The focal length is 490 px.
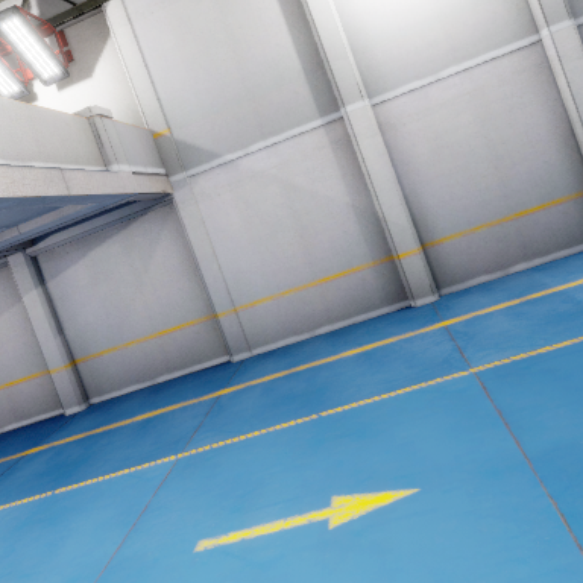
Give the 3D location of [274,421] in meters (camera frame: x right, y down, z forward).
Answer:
(-0.24, 1.69, 6.91)

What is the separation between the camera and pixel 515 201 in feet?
30.0

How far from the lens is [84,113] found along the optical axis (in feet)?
25.2

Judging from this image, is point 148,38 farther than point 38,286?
No

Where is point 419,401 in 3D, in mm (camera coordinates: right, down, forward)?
(1490, 1222, 5907)

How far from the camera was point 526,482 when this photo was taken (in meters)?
4.03

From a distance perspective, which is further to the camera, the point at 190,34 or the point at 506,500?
the point at 190,34

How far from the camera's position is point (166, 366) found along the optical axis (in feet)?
36.5

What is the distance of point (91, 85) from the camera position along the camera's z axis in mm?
9977

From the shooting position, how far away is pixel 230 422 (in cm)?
745

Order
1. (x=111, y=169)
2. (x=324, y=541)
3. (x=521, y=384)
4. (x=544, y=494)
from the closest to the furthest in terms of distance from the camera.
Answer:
1. (x=544, y=494)
2. (x=324, y=541)
3. (x=521, y=384)
4. (x=111, y=169)

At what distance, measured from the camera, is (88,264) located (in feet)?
35.7

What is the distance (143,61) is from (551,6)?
7.92 metres

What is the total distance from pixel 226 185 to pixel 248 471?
5.86 metres

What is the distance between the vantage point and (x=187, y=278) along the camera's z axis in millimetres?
10613

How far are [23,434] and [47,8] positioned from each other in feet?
30.3

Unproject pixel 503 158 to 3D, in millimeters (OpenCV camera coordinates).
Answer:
(4045, -2575, 8991)

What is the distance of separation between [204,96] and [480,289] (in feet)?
21.8

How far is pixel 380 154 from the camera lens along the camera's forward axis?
9060 mm

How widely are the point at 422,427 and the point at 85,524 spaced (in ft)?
13.2

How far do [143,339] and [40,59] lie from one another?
627cm

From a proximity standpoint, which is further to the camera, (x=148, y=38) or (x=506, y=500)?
(x=148, y=38)

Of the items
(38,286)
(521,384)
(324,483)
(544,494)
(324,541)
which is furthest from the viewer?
(38,286)
